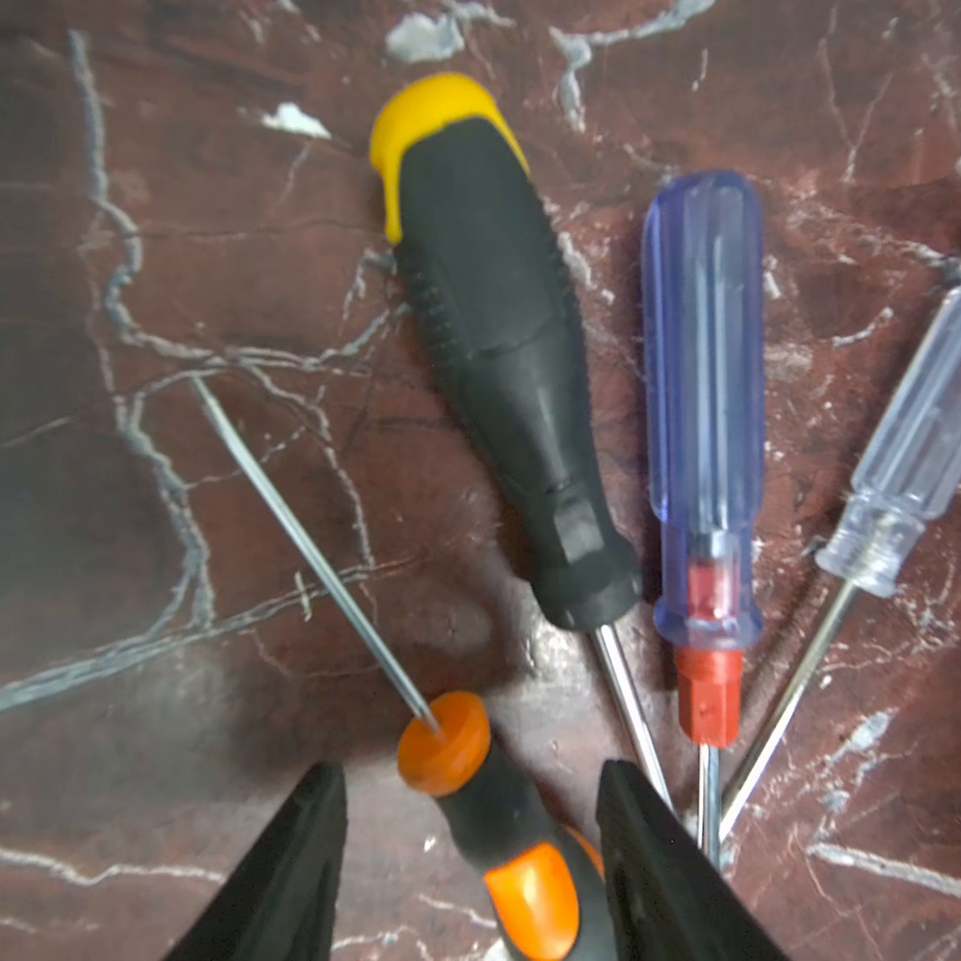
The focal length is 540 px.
1. Along the approach vector, what's the offset from the TCP to the screwdriver at pixel [468, 231] (centimetres)? Use a full sentence.
The approach-axis offset between the TCP and the screwdriver at pixel [468, 231] is 2.1 centimetres.
2. What's the planar correction from the current tool axis to the screwdriver at pixel [468, 231] (centimetres)? Use a full sentence.
The lateral and vertical move bringing the gripper in line with the screwdriver at pixel [468, 231] is 0.0 centimetres to the left and 8.3 centimetres up.
